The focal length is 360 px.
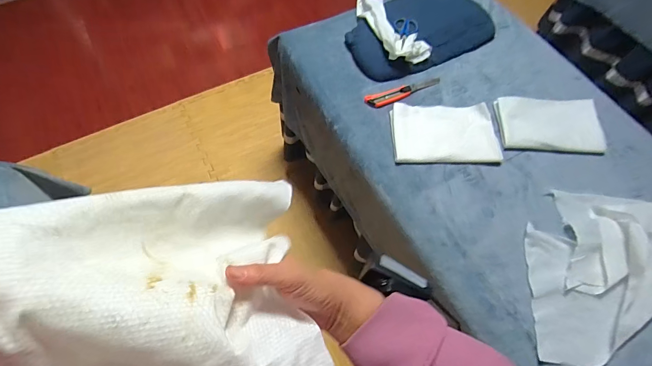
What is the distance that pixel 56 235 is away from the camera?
0.770 feet

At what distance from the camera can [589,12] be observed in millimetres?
1292

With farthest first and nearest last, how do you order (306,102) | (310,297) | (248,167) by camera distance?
(248,167) > (306,102) > (310,297)

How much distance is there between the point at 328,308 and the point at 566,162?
0.760 metres

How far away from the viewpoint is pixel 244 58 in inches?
68.44

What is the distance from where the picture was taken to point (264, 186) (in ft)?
1.403

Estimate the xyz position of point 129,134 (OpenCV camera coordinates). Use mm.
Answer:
(-849, -209, 1492)

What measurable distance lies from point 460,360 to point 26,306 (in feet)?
1.103

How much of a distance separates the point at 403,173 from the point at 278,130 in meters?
0.793

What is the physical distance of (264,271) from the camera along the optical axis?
1.003 ft

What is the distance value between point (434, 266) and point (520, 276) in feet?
0.542

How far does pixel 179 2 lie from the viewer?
6.262 feet

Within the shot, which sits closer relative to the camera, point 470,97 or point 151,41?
point 470,97

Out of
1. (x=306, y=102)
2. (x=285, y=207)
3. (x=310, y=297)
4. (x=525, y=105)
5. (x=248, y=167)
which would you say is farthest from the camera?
(x=248, y=167)

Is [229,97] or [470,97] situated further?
[229,97]

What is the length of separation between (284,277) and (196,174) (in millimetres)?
1242

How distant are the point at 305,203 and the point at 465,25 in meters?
0.822

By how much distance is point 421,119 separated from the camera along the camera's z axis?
2.800 ft

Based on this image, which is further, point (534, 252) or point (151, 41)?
point (151, 41)

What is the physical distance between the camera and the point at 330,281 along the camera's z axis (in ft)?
1.100

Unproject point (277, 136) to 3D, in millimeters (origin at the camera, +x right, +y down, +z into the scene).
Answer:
(-208, -199, 1506)

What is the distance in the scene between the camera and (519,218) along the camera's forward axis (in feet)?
2.594

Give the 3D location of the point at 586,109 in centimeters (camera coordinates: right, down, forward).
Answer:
(59.7, -17.0, 85.1)
